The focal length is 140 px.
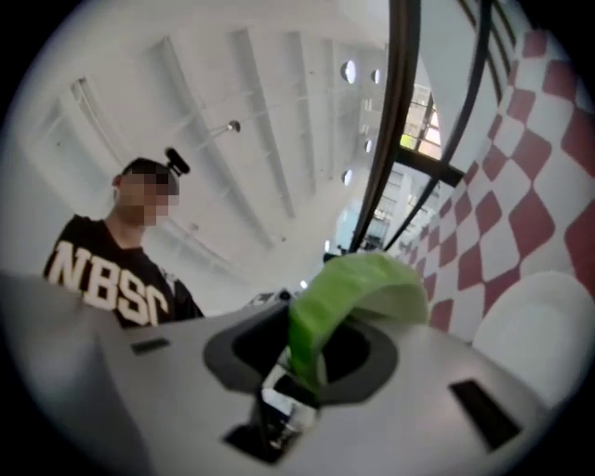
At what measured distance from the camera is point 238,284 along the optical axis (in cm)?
437.9

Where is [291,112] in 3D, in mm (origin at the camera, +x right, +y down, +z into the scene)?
(-266, -3577, 3387)

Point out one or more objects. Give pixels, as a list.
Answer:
- plate (538, 325)

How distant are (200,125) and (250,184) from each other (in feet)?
6.288

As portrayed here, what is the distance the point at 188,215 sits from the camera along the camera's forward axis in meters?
2.307

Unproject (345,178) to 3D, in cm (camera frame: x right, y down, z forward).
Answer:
(165.2, -202.8, 484.6)

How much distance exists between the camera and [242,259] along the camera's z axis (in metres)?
4.263

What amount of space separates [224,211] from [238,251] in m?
1.380

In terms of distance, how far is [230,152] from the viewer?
2.546 meters

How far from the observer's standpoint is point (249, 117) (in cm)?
249.0

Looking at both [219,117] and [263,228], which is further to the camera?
[263,228]

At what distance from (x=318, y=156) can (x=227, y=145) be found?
3.804m

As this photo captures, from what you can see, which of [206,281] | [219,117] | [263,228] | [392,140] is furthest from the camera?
[263,228]

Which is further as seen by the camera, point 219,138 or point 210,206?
point 210,206

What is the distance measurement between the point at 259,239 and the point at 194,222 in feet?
7.943

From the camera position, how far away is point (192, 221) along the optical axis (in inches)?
94.46

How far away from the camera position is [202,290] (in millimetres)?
3209

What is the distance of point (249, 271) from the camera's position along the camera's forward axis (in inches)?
181.38
